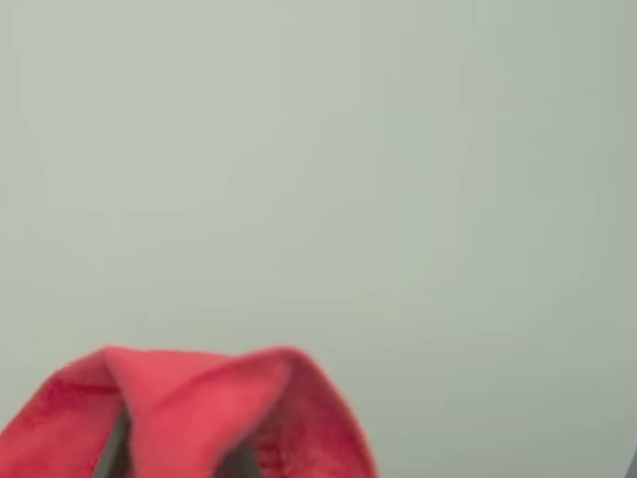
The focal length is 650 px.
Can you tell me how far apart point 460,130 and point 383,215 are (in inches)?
4.04

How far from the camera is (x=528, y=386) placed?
705 mm

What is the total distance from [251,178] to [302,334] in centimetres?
17.3

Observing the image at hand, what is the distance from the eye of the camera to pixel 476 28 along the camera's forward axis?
644mm

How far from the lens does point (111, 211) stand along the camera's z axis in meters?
0.69

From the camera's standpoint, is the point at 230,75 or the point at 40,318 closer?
the point at 230,75

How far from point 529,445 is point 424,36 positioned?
1.407 ft

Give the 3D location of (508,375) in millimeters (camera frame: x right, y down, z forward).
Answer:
(197, 145, 705)

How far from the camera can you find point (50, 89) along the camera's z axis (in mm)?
669

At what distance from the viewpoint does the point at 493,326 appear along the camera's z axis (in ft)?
2.28

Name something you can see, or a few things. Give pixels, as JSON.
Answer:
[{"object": "red cloth", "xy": [190, 477]}]

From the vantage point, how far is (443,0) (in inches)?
25.24

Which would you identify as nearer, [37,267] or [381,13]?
[381,13]

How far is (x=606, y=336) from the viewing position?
2.264 feet

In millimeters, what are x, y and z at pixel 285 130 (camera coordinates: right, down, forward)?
(-33, -103, 669)

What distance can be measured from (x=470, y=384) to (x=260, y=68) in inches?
15.24

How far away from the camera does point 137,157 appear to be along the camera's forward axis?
680 millimetres
